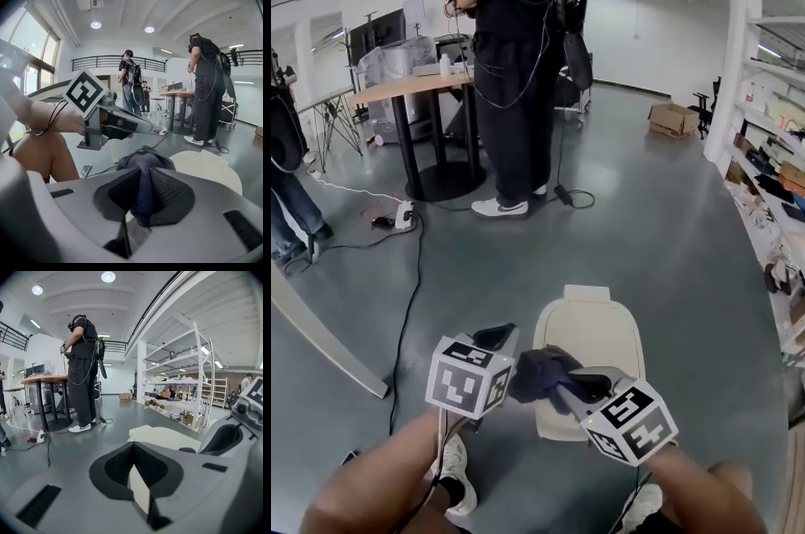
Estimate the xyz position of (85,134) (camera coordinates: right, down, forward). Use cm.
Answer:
(-10.4, 0.8, 16.7)

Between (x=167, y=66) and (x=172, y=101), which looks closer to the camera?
(x=172, y=101)

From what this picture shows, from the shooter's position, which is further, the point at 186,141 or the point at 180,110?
the point at 180,110

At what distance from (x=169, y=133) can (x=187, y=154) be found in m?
1.244

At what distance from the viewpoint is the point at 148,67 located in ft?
13.906

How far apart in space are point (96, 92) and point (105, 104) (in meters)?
0.033

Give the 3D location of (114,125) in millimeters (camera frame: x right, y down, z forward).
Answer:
(-35, -13, 160)

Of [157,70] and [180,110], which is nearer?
[180,110]

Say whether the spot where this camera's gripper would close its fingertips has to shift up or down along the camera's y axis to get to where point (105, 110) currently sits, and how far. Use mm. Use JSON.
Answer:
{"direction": "up", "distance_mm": 87}

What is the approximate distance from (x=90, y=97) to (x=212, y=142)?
157.5 cm

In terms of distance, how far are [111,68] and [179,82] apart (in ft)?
13.223

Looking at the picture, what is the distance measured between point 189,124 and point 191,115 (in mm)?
794

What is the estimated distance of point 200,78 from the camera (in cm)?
58.4

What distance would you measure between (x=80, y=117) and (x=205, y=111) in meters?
1.150

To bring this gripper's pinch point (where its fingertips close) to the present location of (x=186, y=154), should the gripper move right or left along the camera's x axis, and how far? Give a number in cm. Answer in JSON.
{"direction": "right", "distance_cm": 16.1}

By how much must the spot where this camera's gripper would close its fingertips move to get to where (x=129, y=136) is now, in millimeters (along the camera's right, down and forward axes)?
(-18, -37, 114)

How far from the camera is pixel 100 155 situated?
88.7 cm

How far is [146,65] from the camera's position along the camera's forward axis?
414.9 cm

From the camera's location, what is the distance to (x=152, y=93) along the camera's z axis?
4776mm

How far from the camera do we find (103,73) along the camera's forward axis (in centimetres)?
394.5

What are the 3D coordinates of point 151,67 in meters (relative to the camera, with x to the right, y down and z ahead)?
(1.199, -4.380, 4.214)

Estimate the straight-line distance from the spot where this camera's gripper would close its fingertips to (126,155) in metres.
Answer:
0.799

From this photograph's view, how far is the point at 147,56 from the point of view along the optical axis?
3936 mm

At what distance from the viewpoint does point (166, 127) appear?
168.3 centimetres

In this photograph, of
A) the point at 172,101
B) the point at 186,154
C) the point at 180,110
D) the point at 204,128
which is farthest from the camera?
the point at 180,110

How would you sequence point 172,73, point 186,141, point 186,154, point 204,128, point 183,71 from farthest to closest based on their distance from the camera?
point 172,73 → point 183,71 → point 186,141 → point 204,128 → point 186,154

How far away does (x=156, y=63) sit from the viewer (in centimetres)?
412.3
